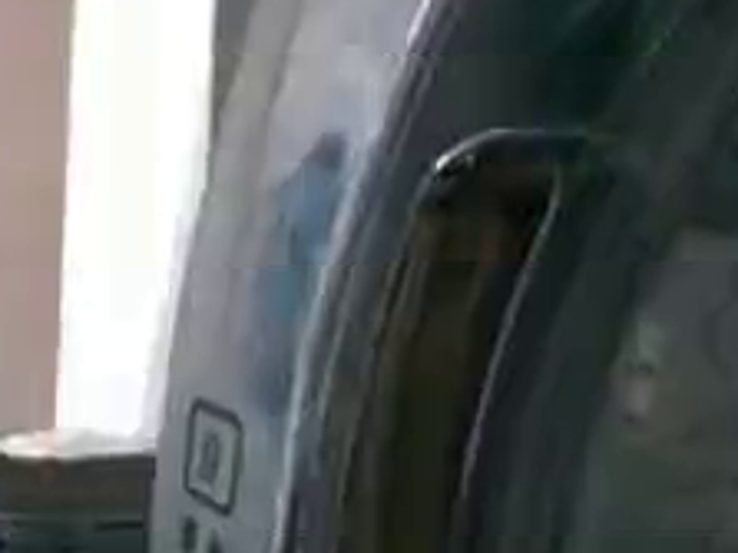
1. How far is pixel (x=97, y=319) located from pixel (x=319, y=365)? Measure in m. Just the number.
1.861
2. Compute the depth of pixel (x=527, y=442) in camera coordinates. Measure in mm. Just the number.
251
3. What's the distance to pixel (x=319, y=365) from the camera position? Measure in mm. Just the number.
236
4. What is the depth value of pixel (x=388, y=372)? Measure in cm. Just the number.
23.7
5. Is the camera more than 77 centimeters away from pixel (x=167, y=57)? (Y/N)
Y
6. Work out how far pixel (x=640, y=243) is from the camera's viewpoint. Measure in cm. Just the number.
24.5
